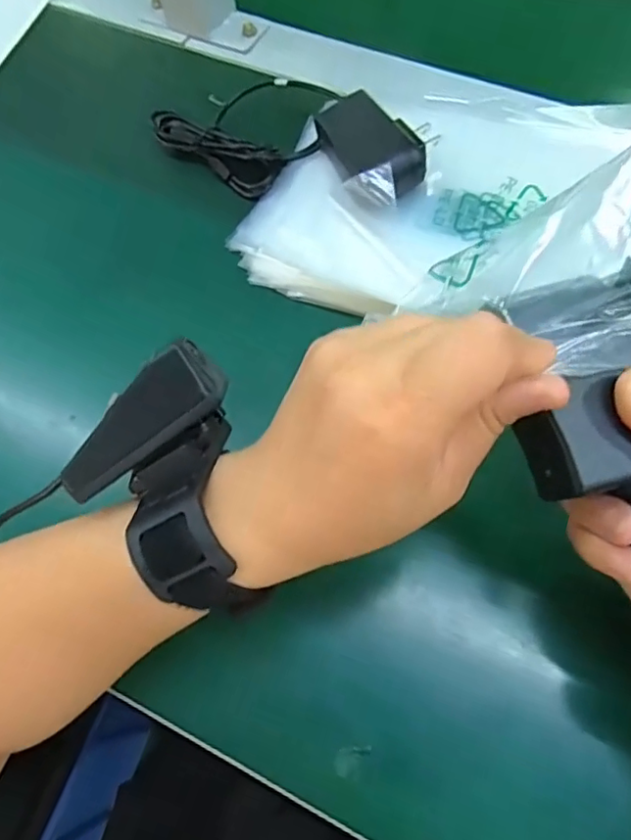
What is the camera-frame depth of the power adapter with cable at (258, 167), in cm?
37.5
